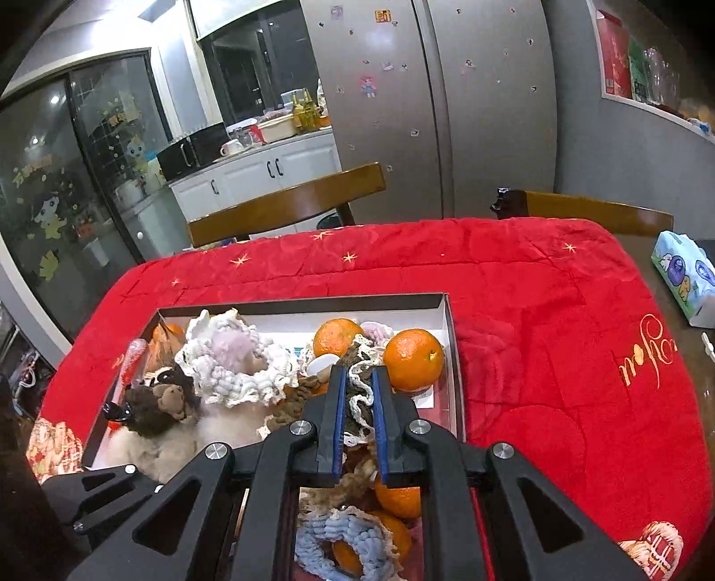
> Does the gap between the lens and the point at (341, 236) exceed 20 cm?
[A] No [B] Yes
B
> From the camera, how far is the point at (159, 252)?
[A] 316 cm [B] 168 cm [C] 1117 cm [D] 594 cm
B
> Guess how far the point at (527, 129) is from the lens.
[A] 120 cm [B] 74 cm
B
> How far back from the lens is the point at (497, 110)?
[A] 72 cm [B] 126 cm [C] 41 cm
A
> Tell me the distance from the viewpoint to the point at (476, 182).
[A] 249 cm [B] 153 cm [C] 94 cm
C
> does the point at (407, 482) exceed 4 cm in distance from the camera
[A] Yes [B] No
A
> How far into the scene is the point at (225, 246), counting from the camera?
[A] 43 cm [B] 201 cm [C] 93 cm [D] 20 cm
A
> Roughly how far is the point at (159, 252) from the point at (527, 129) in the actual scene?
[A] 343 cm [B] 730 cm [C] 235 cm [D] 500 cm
C
